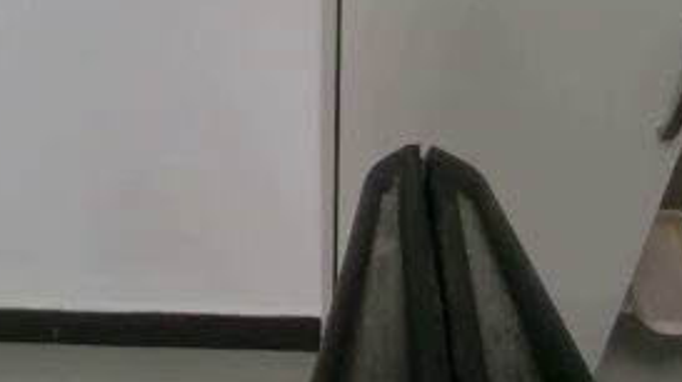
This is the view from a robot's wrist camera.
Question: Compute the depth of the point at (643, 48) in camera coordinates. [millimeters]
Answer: 467 millimeters.

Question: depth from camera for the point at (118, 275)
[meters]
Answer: 0.969 meters.

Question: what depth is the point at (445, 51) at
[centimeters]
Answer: 46.3 centimeters.

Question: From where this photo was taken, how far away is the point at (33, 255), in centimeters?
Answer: 94.9 centimeters.

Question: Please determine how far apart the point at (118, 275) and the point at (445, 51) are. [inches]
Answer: 24.5 inches.

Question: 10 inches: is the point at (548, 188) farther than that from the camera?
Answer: Yes.

